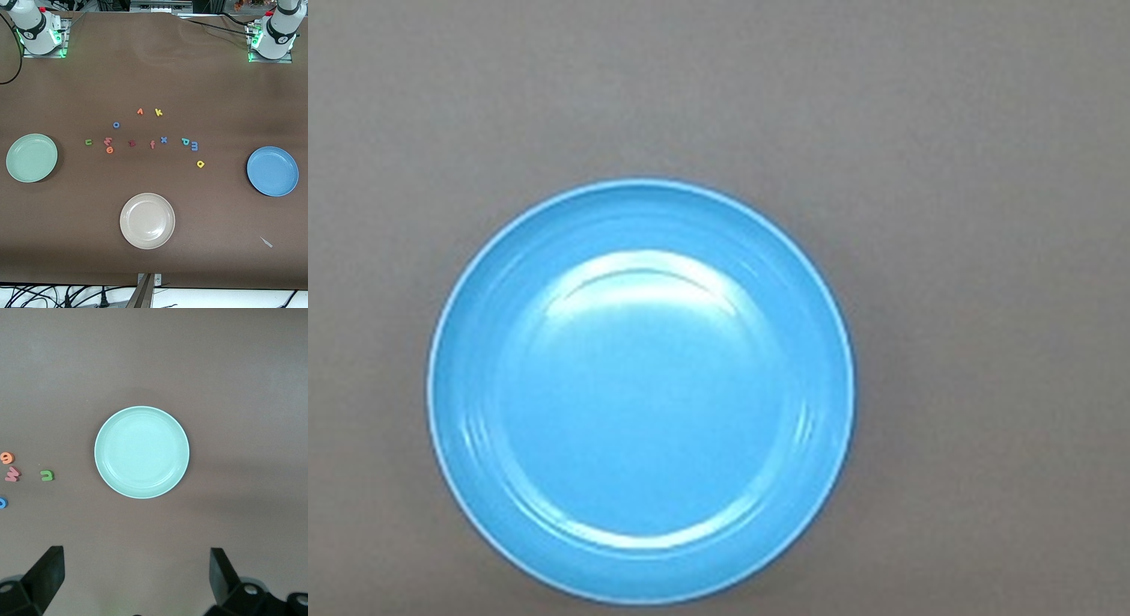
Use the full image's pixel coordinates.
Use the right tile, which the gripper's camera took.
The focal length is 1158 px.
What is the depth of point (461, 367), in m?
0.545
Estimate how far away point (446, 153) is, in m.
0.551
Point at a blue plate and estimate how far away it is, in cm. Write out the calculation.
Pixel: (640, 396)
Opposite edges: (428, 391), (854, 391)
Size in the image = 854 − 428 = 426 px
True size ≈ 19.9 cm
Distance = focal length × true size ÷ size in the image = 1158 × 19.9 ÷ 426 = 54.1 cm
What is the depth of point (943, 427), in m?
0.562
